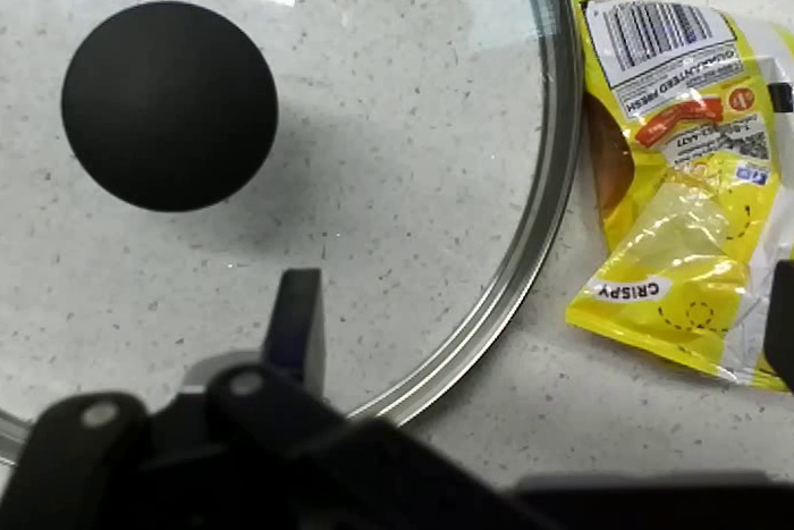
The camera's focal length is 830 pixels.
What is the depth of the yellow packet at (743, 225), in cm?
27.9
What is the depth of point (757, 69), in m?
0.270
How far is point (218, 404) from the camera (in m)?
0.108
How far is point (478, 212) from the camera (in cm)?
31.5
